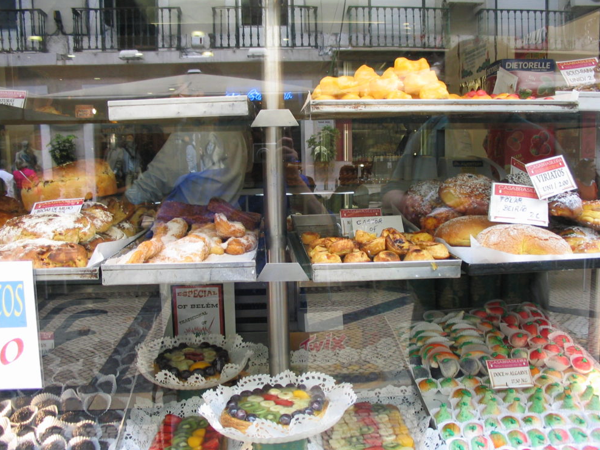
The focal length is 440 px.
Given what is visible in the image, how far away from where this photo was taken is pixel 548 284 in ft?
8.58

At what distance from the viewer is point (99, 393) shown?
190cm

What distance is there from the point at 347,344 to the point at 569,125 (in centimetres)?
169

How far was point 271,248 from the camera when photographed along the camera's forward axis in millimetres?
1552

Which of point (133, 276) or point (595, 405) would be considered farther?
point (595, 405)

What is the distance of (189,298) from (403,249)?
1.22 meters

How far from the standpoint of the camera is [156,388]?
1990 mm

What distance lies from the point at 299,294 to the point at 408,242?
0.77 meters

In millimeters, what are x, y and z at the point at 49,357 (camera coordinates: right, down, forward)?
(-1122, 593, 1973)

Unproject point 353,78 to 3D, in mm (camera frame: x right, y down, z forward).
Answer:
(196, -542, 1633)

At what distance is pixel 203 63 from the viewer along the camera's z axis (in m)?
3.78

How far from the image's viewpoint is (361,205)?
2554 mm

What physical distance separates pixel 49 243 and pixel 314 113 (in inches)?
39.0

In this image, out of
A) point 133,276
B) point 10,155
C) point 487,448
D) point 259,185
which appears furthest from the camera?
point 10,155

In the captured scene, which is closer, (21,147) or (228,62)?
(21,147)

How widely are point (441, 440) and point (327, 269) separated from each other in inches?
34.9

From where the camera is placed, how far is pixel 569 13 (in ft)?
8.28

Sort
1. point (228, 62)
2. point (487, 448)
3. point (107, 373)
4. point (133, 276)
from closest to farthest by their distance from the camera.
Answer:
point (133, 276), point (487, 448), point (107, 373), point (228, 62)

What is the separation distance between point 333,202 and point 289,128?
112 centimetres

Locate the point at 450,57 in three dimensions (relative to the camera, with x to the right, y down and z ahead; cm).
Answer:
(112, -123, 327)

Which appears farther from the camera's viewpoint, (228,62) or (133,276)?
(228,62)

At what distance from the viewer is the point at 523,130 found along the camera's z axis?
252cm

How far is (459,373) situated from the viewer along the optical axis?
2052mm
